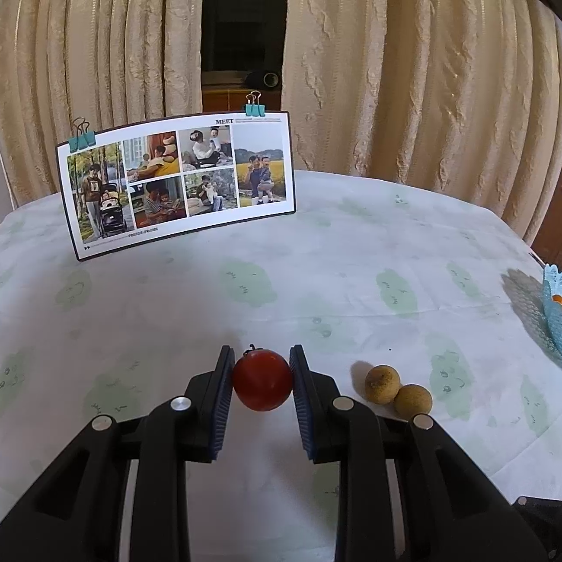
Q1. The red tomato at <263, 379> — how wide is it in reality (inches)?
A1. 1.1 in.

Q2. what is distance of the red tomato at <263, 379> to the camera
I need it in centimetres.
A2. 10.5 cm.

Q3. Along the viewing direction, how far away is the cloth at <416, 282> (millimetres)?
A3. 264 mm.

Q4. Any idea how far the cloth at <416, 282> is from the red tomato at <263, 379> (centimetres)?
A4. 23.9 cm.

